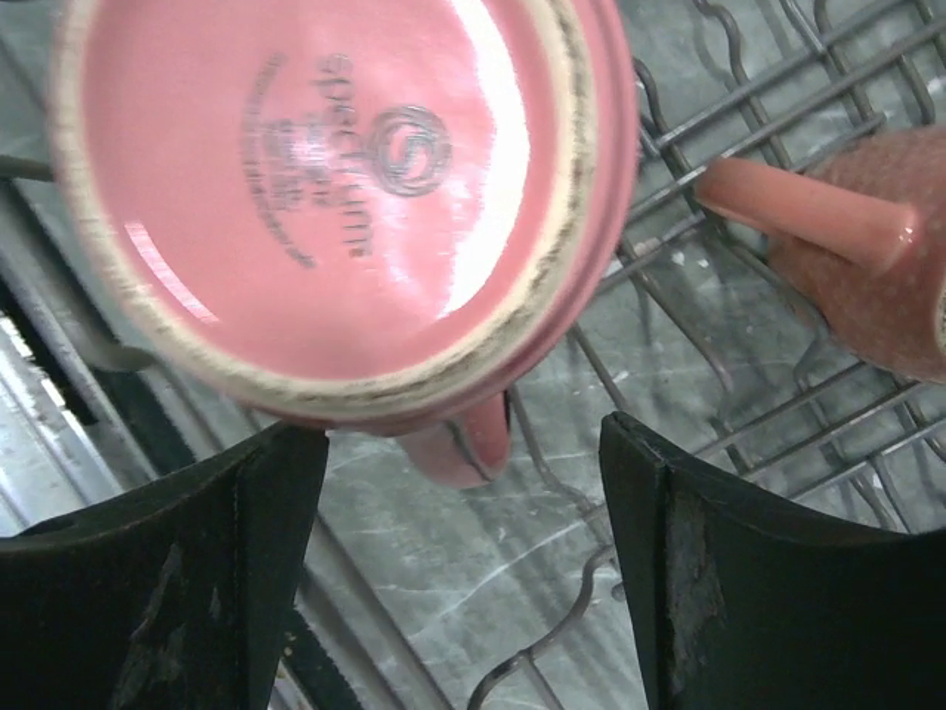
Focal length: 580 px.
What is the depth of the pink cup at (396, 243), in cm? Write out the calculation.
Actual span ≈ 7.6 cm
Edges: (83, 243), (614, 243)
Apparent span = 614 − 83 = 531 px
Depth = focal length × actual span ÷ apparent span = 580 × 7.6 ÷ 531 = 8.3 cm
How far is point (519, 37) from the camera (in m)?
0.07
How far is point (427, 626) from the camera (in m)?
0.23
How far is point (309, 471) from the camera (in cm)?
13.5
